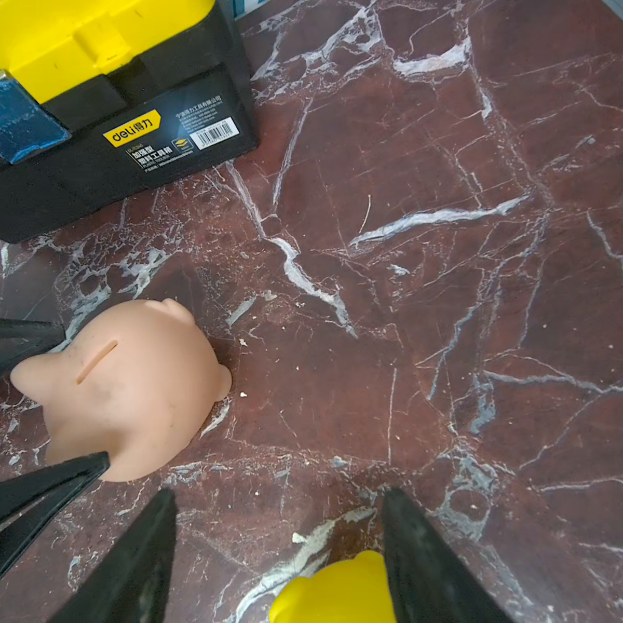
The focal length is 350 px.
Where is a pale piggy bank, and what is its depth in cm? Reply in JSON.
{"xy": [130, 388], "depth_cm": 20.6}
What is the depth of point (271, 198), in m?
0.331
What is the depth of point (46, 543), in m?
0.300
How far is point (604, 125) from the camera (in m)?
0.256
